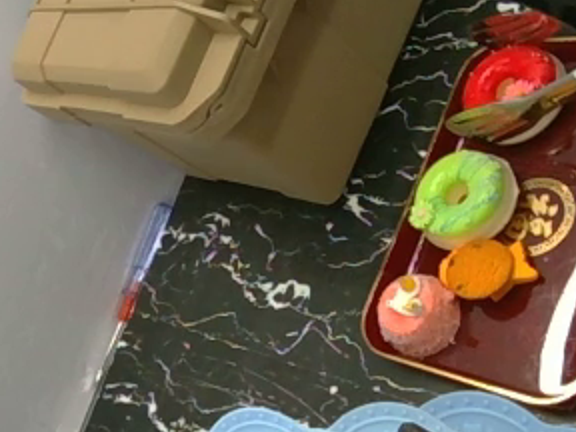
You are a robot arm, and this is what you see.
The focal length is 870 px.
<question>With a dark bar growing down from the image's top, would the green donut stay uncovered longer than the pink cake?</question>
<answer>No.</answer>
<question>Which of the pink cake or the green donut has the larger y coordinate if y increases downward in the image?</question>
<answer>The pink cake.</answer>
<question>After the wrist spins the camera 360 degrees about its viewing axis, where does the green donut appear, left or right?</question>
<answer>Right.</answer>
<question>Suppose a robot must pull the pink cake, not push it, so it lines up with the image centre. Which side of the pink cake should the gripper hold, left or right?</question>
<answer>Left.</answer>
